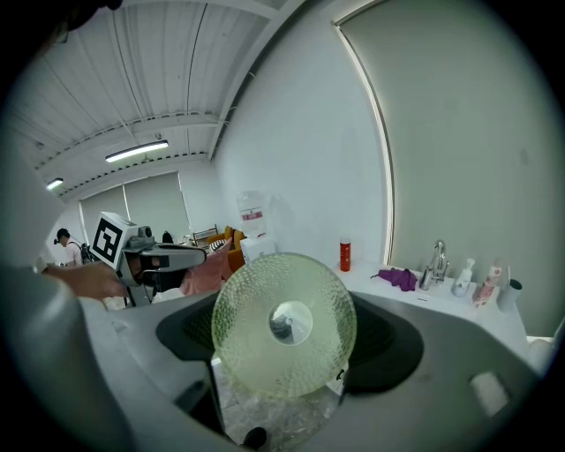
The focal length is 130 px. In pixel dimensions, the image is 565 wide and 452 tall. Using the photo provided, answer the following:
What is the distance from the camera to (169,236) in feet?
10.088

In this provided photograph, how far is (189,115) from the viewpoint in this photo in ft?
5.085

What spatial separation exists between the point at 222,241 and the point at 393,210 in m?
3.246

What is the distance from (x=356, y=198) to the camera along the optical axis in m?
0.667

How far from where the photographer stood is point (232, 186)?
2.355 m

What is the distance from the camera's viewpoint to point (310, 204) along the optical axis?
959 mm

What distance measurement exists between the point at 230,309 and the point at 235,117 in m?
2.410

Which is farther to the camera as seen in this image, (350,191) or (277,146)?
(277,146)

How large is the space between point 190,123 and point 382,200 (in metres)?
2.759

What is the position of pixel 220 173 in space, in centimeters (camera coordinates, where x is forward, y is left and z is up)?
(300.4, 154.7, 127.2)

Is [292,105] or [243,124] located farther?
[243,124]

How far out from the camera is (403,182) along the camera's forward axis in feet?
1.786

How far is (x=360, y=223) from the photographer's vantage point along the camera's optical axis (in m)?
0.679

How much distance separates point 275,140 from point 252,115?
0.614 metres

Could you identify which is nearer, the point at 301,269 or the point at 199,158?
the point at 301,269

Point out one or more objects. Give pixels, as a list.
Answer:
- dimpled pale-green glass (282, 324)

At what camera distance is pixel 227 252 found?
1.443m

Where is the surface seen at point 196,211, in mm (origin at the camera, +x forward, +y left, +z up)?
(3380, 2443, 379)
